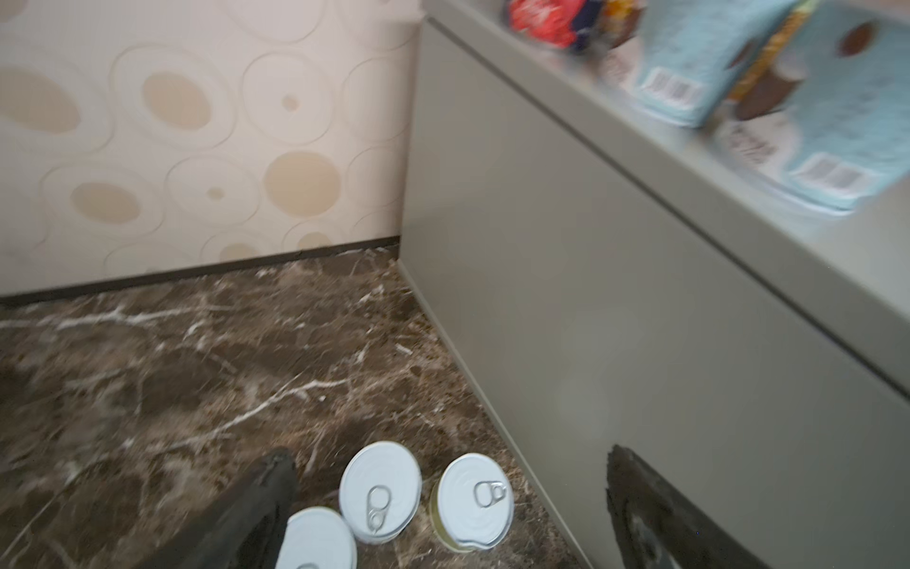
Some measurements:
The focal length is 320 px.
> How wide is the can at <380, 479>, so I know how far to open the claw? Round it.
about 0.07 m
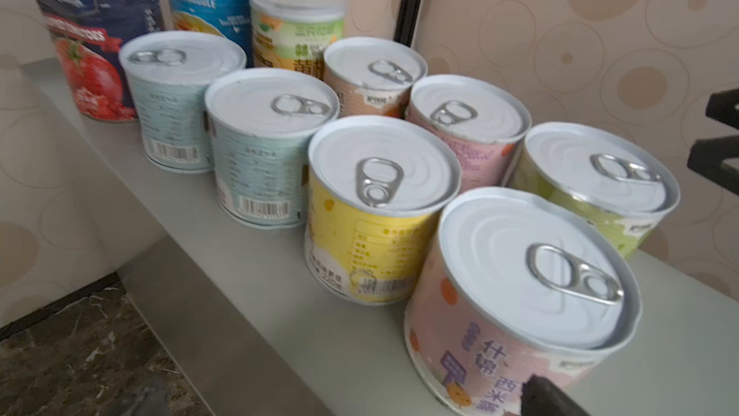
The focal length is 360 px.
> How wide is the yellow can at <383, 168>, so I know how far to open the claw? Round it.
about 0.06 m
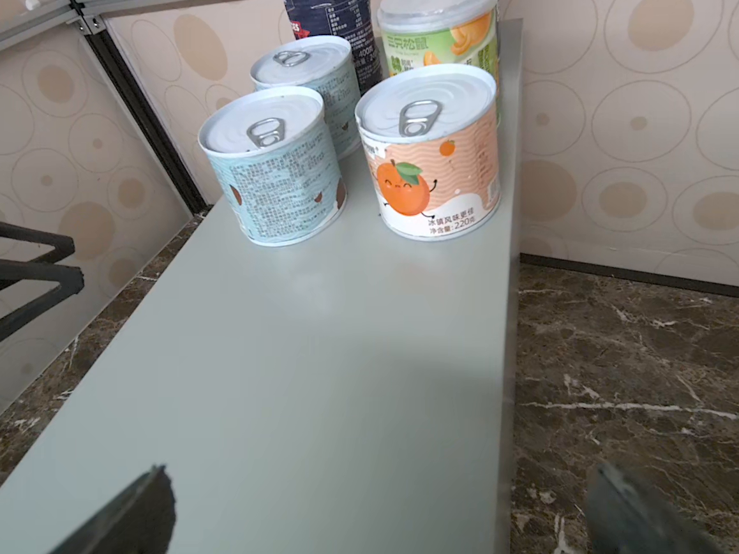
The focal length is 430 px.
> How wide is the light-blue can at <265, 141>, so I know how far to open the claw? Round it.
about 0.07 m
